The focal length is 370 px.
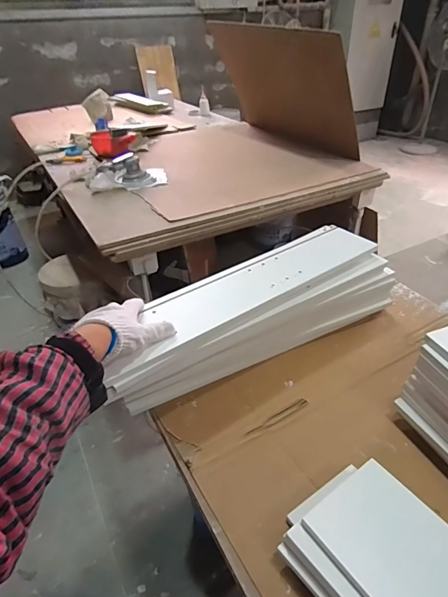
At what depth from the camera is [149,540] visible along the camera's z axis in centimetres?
118.6

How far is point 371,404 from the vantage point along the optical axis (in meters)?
0.589

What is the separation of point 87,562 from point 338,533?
1.130 meters

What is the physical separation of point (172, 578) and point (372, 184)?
1.675m

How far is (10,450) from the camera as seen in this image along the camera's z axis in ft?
0.962

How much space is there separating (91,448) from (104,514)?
11.10 inches

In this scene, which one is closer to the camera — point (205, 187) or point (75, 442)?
point (75, 442)

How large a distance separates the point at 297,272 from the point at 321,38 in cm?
132.0

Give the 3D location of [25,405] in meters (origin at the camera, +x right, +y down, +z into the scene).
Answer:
(-0.169, 0.093, 0.326)

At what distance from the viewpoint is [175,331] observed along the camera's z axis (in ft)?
1.781

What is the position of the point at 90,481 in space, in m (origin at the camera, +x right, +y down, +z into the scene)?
(-0.499, 0.690, 1.379)

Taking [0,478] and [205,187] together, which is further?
[205,187]

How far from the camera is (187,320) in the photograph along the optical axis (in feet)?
1.900

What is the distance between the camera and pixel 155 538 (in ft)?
3.900

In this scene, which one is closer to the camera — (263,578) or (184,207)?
(263,578)

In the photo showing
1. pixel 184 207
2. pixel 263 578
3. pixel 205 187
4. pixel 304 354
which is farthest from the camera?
pixel 205 187

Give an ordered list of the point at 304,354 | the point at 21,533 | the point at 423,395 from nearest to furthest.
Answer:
the point at 21,533, the point at 423,395, the point at 304,354

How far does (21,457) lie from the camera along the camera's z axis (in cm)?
29.7

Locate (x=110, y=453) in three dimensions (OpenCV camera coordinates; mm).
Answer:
(-450, 621, 1469)

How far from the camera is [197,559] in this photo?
1.105 meters

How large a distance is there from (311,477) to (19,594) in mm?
1150

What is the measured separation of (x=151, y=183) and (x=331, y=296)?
1.213 m

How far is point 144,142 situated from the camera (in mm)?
2242
